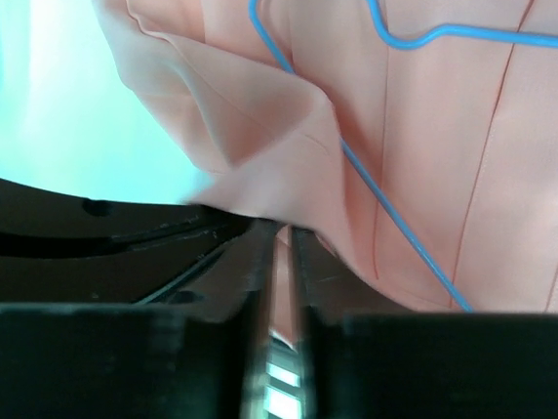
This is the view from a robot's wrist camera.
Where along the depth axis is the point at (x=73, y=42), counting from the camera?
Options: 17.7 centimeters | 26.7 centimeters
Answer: 26.7 centimeters
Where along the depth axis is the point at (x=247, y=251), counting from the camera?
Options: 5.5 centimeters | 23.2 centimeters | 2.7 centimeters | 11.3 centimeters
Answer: 11.3 centimeters
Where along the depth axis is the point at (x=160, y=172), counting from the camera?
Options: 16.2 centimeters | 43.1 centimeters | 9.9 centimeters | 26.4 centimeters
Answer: 26.4 centimeters
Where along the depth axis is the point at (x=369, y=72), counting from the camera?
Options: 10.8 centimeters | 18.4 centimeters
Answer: 18.4 centimeters
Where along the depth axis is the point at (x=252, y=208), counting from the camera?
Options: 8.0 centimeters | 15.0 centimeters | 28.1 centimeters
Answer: 15.0 centimeters
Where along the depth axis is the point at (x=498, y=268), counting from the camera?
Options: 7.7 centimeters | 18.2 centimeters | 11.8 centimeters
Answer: 18.2 centimeters
